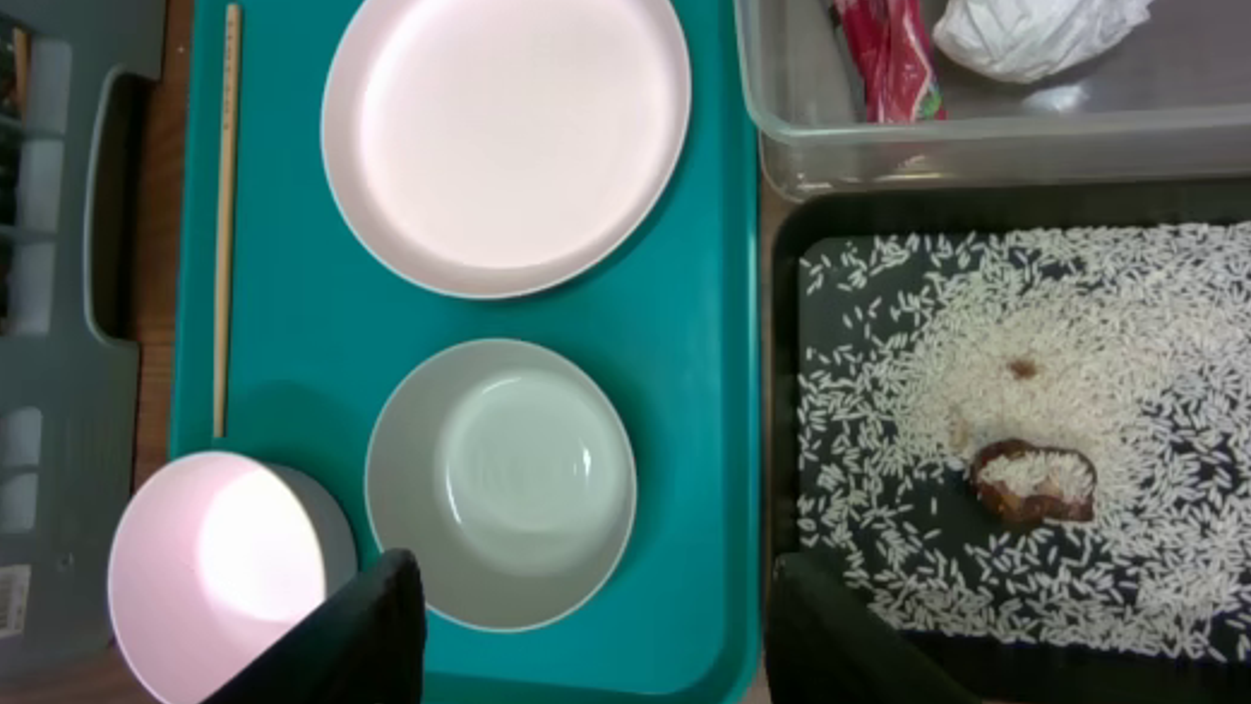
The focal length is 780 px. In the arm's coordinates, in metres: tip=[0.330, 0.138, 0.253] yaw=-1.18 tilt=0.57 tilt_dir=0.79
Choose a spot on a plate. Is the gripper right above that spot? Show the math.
Plate: at (507, 102)
Where the gripper would land: (734, 443)
Gap right in the picture ≈ -0.108 m
Gap up in the picture ≈ 0.165 m
Picture right, in the arm's axes = (cos(yaw), sin(yaw)) = (cos(-1.18), sin(-1.18)) = (0.381, -0.925)
Picture up, in the arm's axes = (-sin(yaw), cos(yaw)) = (0.925, 0.381)
Move = gap right × picture right + gap up × picture up = -0.108 × (0.381, -0.925) + 0.165 × (0.925, 0.381) = (0.111, 0.163) m
New position = tip + move = (0.330, 0.138) + (0.111, 0.163) = (0.441, 0.301) m
Distance to move = √(0.111² + 0.163²) = 0.197 m
Lined up (within 0.02 m)? 0.197 ≥ 0.02, so no
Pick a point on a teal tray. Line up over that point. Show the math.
Teal tray: at (723, 361)
Where the gripper would land: (734, 443)
Gap right in the picture ≈ -0.004 m
Gap up in the picture ≈ 0.036 m
Picture right, in the arm's axes = (cos(yaw), sin(yaw)) = (cos(-1.18), sin(-1.18)) = (0.381, -0.925)
Picture up, in the arm's axes = (-sin(yaw), cos(yaw)) = (0.925, 0.381)
Move = gap right × picture right + gap up × picture up = -0.004 × (0.381, -0.925) + 0.036 × (0.925, 0.381) = (0.032, 0.017) m
New position = tip + move = (0.330, 0.138) + (0.032, 0.017) = (0.362, 0.155) m
Distance to move = √(0.032² + 0.017²) = 0.036 m
Already lined up (within 0.02 m)? 0.036 ≥ 0.02, so no
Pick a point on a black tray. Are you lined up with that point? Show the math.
Black tray: at (783, 361)
Where the gripper would land: (734, 443)
Gap right in the picture ≈ 0.022 m
Gap up in the picture ≈ 0.036 m
Picture right, in the arm's axes = (cos(yaw), sin(yaw)) = (cos(-1.18), sin(-1.18)) = (0.381, -0.925)
Picture up, in the arm's axes = (-sin(yaw), cos(yaw)) = (0.925, 0.381)
Move = gap right × picture right + gap up × picture up = 0.022 × (0.381, -0.925) + 0.036 × (0.925, 0.381) = (0.042, -0.007) m
New position = tip + move = (0.330, 0.138) + (0.042, -0.007) = (0.372, 0.131) m
Distance to move = √(0.042² + (-0.007)²) = 0.043 m
Lined up (within 0.02 m)? 0.043 ≥ 0.02, so no
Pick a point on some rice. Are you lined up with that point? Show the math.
Rice: at (1129, 337)
Where the gripper would land: (734, 443)
Gap right in the picture ≈ 0.156 m
Gap up in the picture ≈ 0.046 m
Picture right, in the arm's axes = (cos(yaw), sin(yaw)) = (cos(-1.18), sin(-1.18)) = (0.381, -0.925)
Picture up, in the arm's axes = (-sin(yaw), cos(yaw)) = (0.925, 0.381)
Move = gap right × picture right + gap up × picture up = 0.156 × (0.381, -0.925) + 0.046 × (0.925, 0.381) = (0.102, -0.127) m
New position = tip + move = (0.330, 0.138) + (0.102, -0.127) = (0.432, 0.011) m
Distance to move = √(0.102² + (-0.127)²) = 0.163 m
Lined up (within 0.02 m)? 0.163 ≥ 0.02, so no
